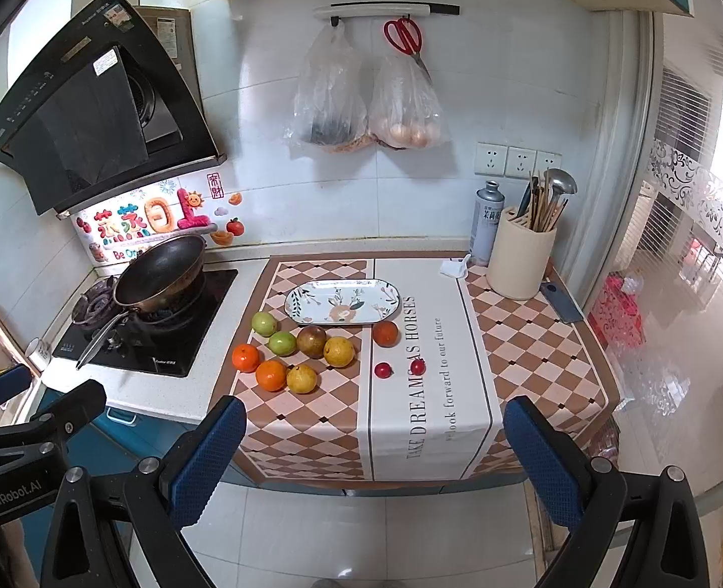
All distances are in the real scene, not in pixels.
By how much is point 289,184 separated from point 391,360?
0.539 meters

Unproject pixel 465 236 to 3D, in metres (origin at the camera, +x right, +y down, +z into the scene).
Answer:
(0.310, -0.176, 0.888)

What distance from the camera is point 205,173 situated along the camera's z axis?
2.526 ft

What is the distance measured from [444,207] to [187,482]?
86.9cm

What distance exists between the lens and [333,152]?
2.334ft

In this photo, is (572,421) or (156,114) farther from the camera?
(156,114)

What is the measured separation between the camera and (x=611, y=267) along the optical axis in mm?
668

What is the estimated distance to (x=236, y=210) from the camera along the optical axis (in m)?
0.852

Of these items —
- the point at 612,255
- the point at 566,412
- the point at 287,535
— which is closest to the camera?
the point at 566,412

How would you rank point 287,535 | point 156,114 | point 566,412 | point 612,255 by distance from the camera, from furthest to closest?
point 287,535 > point 612,255 > point 156,114 > point 566,412

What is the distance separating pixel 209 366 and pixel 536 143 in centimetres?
99.3

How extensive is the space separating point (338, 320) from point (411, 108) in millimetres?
503

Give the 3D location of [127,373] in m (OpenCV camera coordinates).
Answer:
(-0.610, 0.195, 0.615)

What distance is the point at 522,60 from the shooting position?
0.522m

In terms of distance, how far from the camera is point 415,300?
75.4cm

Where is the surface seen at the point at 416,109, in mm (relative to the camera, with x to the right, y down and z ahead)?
(114, -400, 578)

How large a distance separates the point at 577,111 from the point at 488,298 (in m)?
0.596

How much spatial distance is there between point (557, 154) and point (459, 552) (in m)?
1.385

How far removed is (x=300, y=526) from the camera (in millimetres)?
944

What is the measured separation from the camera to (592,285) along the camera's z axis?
0.740 m

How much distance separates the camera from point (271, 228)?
0.896 m

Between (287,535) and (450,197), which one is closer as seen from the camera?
(450,197)

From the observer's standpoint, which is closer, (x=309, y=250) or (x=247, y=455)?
(x=247, y=455)
